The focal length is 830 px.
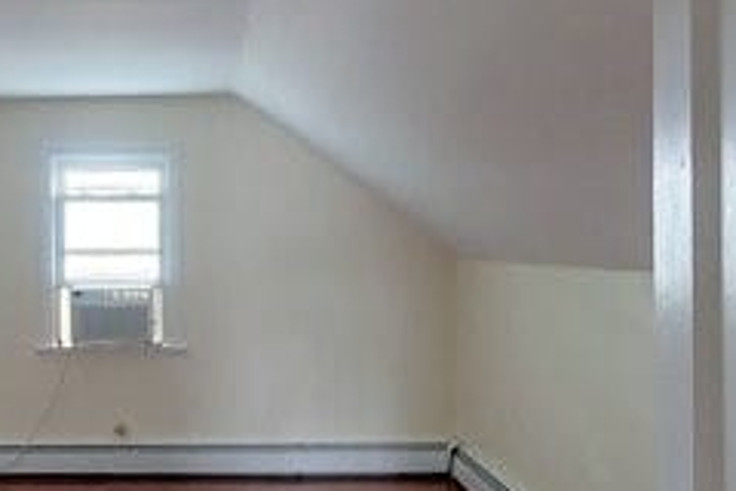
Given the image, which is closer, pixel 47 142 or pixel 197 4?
pixel 197 4

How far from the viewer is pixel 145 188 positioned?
4.34 m

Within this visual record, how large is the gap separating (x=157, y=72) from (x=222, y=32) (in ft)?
2.39

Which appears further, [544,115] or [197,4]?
[197,4]

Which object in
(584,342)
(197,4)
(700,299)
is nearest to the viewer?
(700,299)

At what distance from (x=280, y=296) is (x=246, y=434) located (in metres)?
0.76

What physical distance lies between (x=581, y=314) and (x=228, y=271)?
6.30 feet

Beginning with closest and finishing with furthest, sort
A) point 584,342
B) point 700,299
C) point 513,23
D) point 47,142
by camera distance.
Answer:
point 700,299
point 513,23
point 584,342
point 47,142

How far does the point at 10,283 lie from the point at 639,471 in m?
3.11

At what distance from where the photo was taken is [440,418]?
4564 millimetres

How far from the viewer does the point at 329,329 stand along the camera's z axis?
4.49 m

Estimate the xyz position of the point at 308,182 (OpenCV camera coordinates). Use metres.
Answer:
(-0.35, -0.34, 4.47)

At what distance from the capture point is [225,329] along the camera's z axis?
4.39 m

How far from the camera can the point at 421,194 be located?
12.0 ft

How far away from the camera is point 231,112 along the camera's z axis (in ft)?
14.4

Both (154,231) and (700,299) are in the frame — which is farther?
(154,231)

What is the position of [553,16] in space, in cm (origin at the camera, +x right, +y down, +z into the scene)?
(33, -42, 163)

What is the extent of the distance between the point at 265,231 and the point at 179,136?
689mm

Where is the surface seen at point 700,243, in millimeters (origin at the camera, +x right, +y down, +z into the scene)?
(277, -2, 792)

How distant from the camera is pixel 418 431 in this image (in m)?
4.54

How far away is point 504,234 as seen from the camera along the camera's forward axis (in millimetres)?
3378

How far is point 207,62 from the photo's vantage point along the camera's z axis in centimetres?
353

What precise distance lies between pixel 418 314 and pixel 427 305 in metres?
0.07
